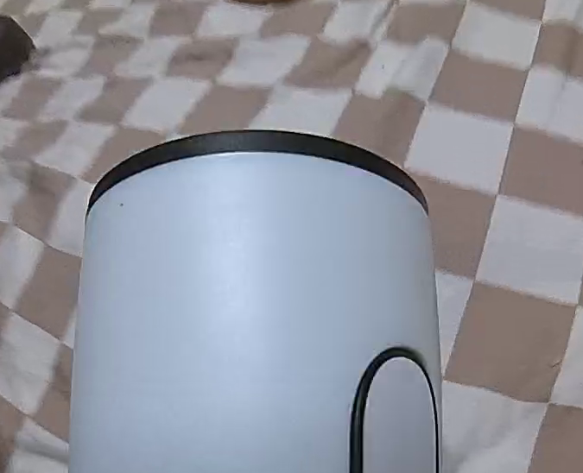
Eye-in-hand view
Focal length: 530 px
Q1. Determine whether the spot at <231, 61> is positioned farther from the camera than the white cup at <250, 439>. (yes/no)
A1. yes

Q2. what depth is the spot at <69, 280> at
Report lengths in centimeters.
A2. 23 centimeters

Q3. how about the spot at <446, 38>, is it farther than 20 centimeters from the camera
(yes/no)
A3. yes

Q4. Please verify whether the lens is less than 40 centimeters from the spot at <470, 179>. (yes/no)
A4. yes

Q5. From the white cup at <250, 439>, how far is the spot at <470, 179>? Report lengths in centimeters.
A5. 17 centimeters

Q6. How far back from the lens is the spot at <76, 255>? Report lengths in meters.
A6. 0.24 meters

